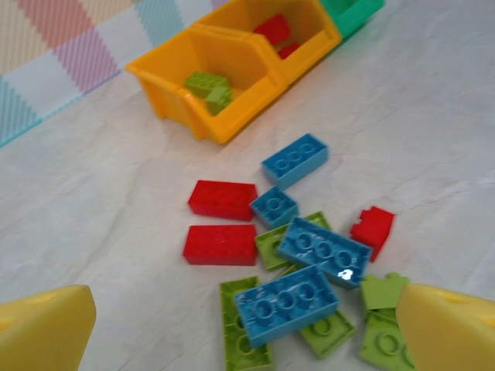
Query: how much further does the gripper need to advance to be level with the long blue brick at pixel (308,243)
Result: 12.6 cm
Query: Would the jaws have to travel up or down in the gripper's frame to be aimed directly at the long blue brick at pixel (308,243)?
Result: down
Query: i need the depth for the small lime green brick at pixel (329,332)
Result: 20.8 cm
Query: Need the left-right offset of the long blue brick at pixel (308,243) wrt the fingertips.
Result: 5.1 cm right
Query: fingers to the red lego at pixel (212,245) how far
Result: 17.7 cm
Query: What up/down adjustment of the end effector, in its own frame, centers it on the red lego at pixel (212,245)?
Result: 9.1 cm down
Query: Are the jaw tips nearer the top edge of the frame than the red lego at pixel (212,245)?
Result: no
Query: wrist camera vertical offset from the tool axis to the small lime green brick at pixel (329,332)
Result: 11.0 cm down
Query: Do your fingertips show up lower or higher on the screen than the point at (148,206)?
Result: lower
